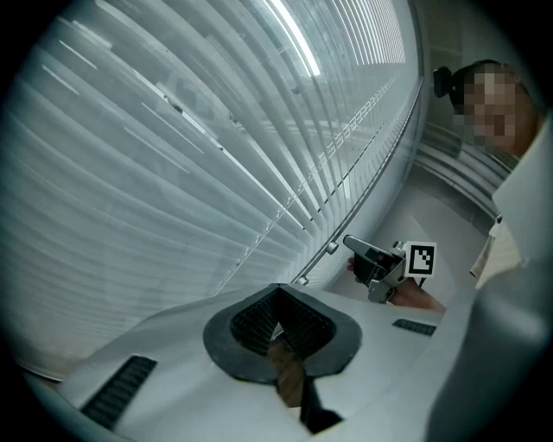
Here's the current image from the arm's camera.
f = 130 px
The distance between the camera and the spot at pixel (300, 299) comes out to 0.077 meters.
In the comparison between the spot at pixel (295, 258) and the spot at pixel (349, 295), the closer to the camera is the spot at pixel (295, 258).
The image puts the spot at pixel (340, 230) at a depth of 0.300 meters.
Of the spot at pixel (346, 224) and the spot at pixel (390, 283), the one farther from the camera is the spot at pixel (346, 224).
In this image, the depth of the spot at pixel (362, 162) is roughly 0.243 meters.
